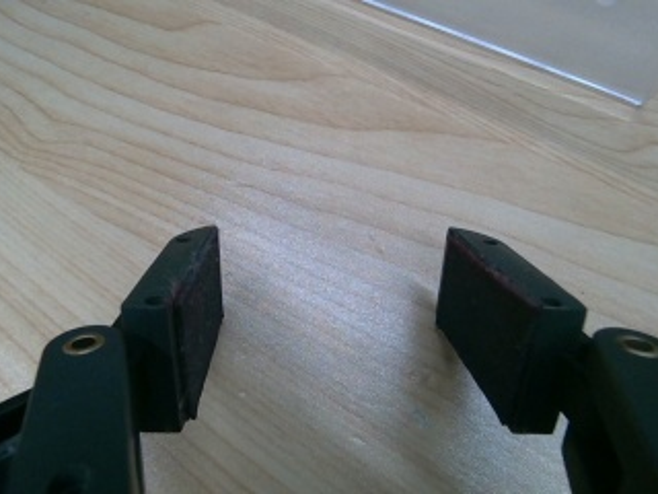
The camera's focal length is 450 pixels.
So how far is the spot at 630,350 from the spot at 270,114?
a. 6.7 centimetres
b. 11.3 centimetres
b
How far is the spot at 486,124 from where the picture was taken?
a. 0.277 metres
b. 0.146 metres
b
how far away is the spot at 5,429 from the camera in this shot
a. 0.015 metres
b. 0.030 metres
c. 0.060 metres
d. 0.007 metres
c
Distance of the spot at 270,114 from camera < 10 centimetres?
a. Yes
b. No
b
